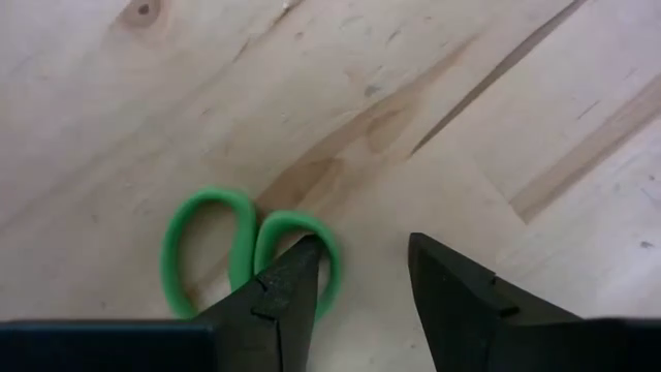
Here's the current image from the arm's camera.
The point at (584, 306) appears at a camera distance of 11.6 cm.
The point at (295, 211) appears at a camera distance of 10.7 cm.
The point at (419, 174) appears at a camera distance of 10.6 cm.
